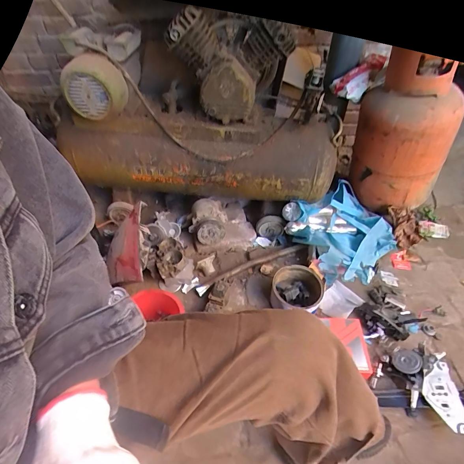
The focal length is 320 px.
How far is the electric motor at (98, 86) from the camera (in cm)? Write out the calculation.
Edge pixels: (60, 86), (127, 86)
Physical size: about 18.0 cm
Apparent size = 127 - 60 = 67 px
Distance = focal length * physical size / apparent size = 320 * 18.0 / 67 = 86.0 cm
